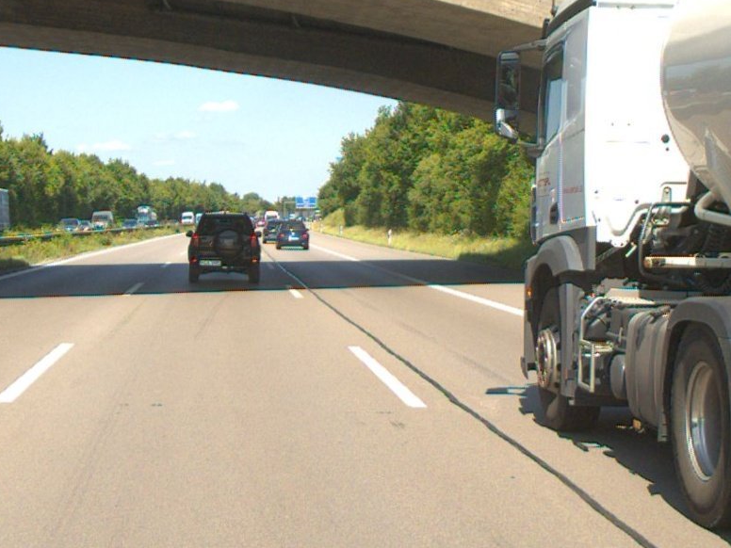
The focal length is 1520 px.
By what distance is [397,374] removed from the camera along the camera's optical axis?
602 inches

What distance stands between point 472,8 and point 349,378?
820 inches

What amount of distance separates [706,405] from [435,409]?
4.55 metres

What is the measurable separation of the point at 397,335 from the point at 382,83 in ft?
99.0

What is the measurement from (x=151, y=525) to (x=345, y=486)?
1.60 metres

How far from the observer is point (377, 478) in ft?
30.2

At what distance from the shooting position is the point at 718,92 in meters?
9.38

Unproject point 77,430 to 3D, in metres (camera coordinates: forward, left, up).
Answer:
(11.00, 2.10, -1.09)

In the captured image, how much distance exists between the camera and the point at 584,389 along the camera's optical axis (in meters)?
10.6

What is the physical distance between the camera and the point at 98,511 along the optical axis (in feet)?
25.8

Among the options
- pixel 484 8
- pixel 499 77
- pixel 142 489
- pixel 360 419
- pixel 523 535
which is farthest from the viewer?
pixel 499 77

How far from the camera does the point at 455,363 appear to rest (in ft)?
54.6

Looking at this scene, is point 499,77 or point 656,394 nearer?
point 656,394

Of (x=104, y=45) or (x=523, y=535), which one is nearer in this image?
(x=523, y=535)

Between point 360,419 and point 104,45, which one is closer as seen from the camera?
point 360,419

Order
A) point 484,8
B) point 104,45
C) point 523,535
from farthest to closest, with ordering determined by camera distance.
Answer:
point 104,45 > point 484,8 > point 523,535

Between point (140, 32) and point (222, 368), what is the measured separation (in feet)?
83.8

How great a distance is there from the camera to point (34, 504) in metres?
8.10

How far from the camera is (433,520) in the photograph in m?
8.03

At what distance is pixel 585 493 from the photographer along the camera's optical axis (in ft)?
29.1

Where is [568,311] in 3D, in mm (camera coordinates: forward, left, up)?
(11319, -1482, -256)

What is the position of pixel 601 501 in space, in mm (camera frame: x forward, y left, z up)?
(8655, -1309, -1203)

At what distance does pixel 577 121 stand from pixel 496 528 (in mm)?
4588
